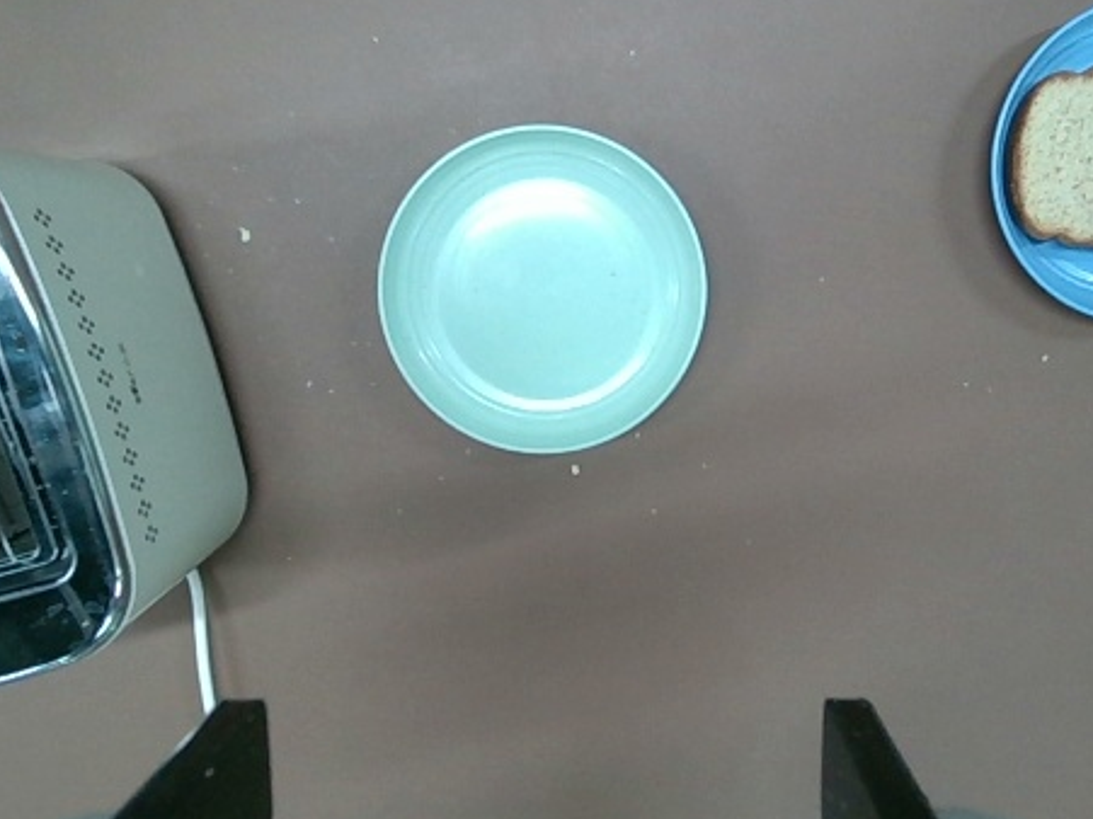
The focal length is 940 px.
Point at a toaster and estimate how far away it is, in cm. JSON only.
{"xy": [10, 306], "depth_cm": 40.6}
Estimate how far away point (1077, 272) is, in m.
0.585
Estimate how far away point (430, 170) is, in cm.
55.3
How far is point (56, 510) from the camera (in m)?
0.420
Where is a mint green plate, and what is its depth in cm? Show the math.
Position in the image: (544, 282)
Endpoints: (379, 289), (706, 289)
Span in pixels = 706 − 379 = 327 px
Physical span ≈ 19.8 cm
Depth = focal length × physical span / span in pixels = 940 × 19.8 / 327 = 56.9 cm
